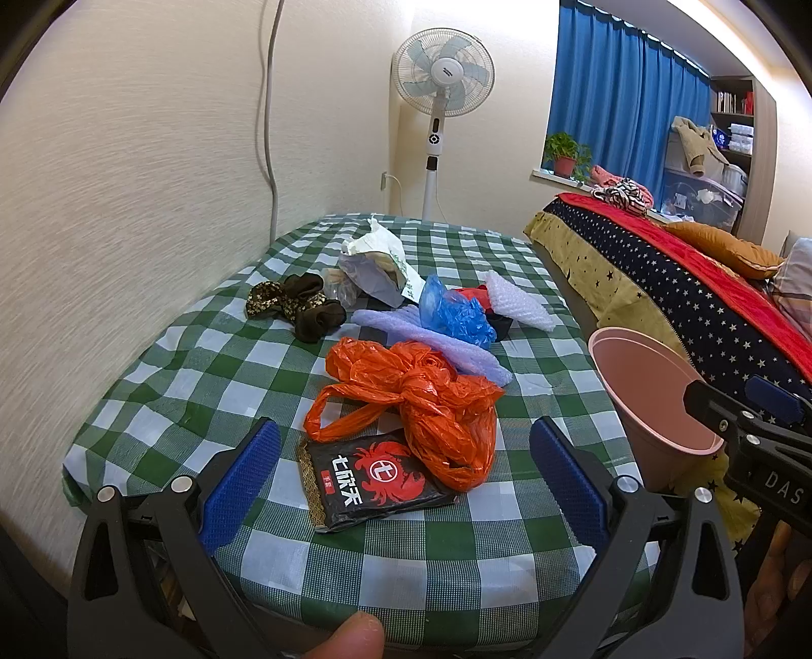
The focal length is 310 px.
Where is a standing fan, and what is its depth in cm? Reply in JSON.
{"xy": [441, 96], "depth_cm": 108.2}
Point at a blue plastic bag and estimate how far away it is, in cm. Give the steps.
Position in the image: (457, 315)
Edge pixels: (419, 298), (488, 322)
Size in pixels = sqrt((488 - 419)^2 + (322 - 298)^2) = 73 px
True size: about 7.0 cm
Distance = focal length * true size / size in pixels = 310 * 7.0 / 73 = 29.7 cm
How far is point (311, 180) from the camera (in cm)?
58.0
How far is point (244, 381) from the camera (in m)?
0.226
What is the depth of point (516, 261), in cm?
53.9
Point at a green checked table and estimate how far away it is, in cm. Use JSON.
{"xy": [168, 385], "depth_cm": 20.4}
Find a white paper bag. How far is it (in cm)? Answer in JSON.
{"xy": [381, 264], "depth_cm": 32.1}
